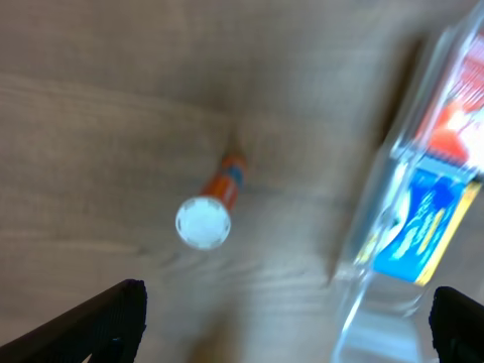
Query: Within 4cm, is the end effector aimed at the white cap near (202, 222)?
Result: No.
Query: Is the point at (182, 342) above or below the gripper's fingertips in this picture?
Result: Below.
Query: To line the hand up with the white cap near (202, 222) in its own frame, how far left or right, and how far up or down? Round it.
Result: 5cm to the left and 4cm down.
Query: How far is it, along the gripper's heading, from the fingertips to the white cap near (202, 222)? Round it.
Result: 10cm.
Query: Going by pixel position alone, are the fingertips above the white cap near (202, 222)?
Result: No.
